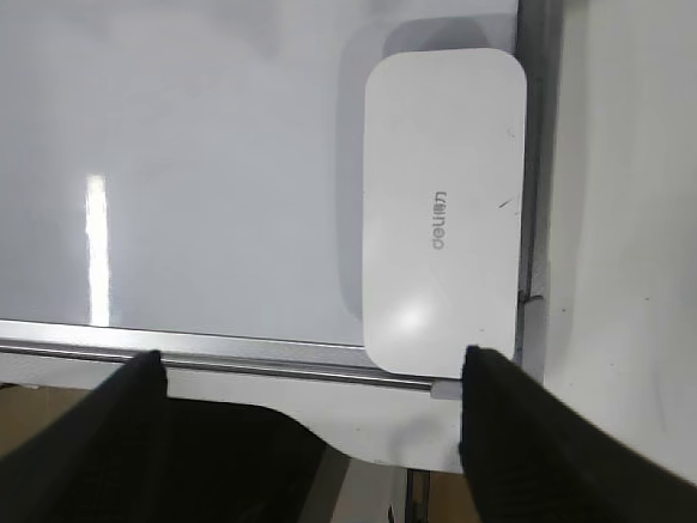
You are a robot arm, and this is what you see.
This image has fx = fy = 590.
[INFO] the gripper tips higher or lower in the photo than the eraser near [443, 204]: Lower.
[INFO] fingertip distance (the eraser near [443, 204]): 13 cm.
